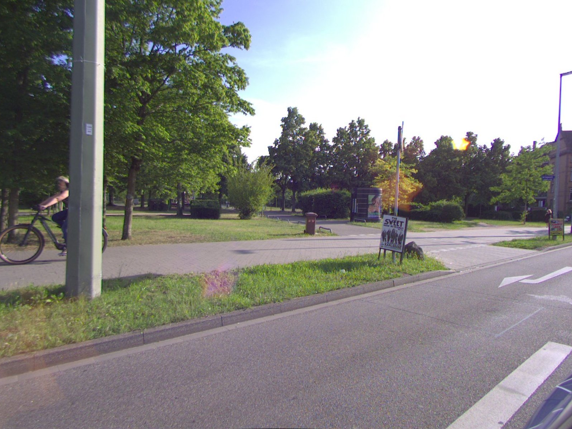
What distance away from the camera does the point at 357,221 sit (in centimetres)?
2802

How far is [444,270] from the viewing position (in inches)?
340

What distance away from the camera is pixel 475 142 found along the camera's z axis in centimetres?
5523

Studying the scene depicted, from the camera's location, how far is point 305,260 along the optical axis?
27.8ft

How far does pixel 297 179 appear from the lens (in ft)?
154

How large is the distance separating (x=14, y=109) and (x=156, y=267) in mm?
6119

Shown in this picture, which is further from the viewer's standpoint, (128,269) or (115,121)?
(115,121)

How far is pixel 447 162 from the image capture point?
52.0 meters

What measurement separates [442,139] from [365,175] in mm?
14392

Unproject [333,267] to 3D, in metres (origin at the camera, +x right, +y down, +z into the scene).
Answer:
(1.05, 1.12, 7.83)

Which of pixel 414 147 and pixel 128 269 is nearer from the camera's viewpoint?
pixel 128 269

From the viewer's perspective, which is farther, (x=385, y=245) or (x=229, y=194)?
(x=229, y=194)

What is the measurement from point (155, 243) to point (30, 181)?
3602mm

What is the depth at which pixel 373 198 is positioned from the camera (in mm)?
27289

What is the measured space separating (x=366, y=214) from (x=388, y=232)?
18.7 m

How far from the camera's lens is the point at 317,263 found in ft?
26.5

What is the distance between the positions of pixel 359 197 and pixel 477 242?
13064 mm

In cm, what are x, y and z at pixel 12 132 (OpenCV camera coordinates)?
(-580, -166, 743)

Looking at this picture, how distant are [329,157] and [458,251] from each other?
38.2m

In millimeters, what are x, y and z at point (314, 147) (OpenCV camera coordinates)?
(4478, -10208, 56041)

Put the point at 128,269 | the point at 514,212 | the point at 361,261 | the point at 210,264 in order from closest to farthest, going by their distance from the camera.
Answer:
the point at 128,269 < the point at 210,264 < the point at 361,261 < the point at 514,212

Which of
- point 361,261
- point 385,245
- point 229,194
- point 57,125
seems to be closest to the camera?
point 361,261

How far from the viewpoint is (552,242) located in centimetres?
1685
